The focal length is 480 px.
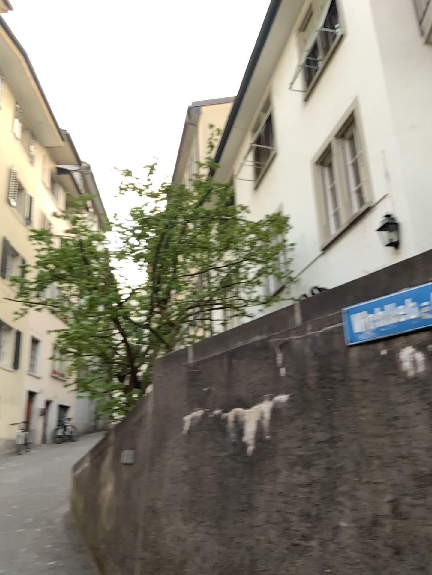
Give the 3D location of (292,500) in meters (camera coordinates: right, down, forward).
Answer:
(0.41, 1.17, 2.63)

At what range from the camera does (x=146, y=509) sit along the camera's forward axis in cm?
391

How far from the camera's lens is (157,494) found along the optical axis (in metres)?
3.81

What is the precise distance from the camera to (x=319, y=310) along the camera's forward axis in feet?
9.09

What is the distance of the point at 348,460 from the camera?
94.6 inches

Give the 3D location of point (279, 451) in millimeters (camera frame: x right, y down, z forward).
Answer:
(361, 963, 2807)

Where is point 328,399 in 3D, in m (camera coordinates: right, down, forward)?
(0.60, 0.62, 2.61)

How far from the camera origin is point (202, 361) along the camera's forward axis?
370 cm

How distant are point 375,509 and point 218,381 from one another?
1493 mm

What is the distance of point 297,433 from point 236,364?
30.0 inches

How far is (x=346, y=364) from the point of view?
2.56 meters

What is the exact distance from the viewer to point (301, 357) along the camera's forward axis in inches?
112

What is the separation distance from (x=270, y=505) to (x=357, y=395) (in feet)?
2.85

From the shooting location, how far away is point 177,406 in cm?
387

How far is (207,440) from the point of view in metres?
3.42

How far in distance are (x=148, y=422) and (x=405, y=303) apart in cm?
267
